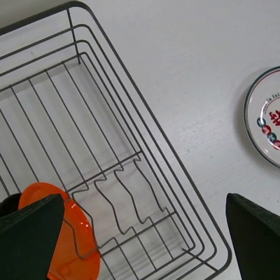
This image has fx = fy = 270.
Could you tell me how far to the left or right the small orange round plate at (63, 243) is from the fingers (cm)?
10.3 to the left

